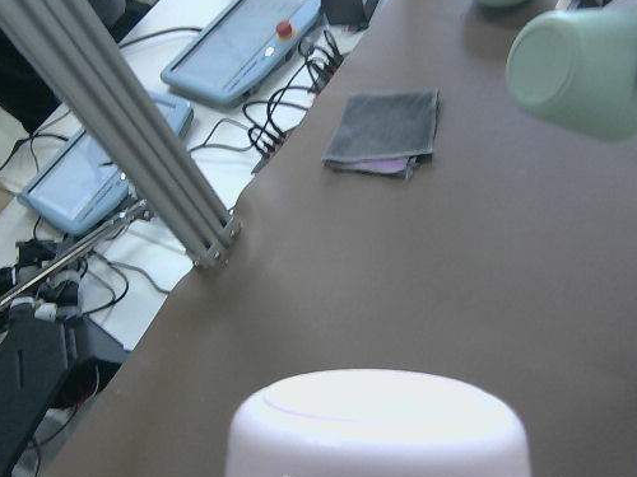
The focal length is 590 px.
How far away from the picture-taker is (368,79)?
81.6cm

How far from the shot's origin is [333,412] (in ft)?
0.282

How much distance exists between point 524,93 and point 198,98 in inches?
32.47

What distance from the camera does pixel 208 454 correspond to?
1.864ft

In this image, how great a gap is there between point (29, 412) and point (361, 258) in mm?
395

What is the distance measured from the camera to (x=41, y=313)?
756mm

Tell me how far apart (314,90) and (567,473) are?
0.692 m

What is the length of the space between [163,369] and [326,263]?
8.28 inches

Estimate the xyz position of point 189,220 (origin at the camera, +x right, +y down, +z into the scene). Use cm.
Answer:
(-14.2, -2.0, 65.0)

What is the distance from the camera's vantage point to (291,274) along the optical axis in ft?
2.175

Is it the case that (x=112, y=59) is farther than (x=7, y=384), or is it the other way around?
(x=7, y=384)

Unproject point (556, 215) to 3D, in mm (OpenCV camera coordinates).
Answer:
(240, -23, 596)

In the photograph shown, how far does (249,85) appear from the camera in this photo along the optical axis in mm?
1032

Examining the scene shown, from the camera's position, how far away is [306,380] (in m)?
0.099

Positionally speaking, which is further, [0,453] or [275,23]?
[275,23]

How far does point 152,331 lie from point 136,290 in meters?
0.211

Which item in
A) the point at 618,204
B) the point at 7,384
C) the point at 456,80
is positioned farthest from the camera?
the point at 456,80

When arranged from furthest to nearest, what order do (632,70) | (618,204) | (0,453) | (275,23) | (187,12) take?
(187,12) → (275,23) → (0,453) → (618,204) → (632,70)

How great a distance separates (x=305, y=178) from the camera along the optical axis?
743 millimetres

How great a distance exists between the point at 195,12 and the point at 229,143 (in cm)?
46.6

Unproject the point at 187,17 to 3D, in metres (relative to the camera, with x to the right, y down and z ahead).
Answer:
(-0.285, -0.485, 1.292)

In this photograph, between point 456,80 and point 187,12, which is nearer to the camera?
point 456,80

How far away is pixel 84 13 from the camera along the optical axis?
48.9 cm
